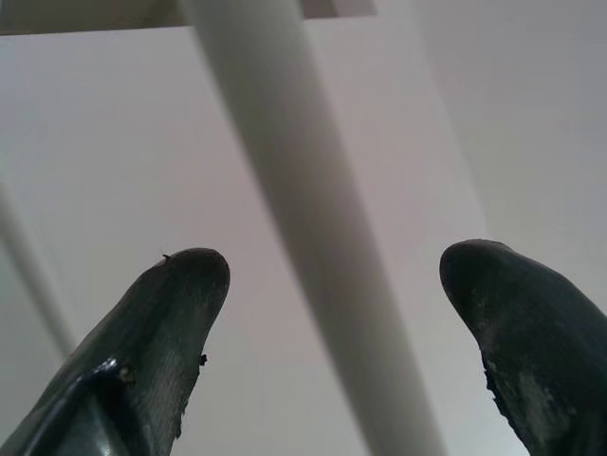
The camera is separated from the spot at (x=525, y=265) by 3.0 in.
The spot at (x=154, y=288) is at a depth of 2.8 in.
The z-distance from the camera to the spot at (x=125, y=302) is 2.7 in.
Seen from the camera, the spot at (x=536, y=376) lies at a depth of 2.6 in.
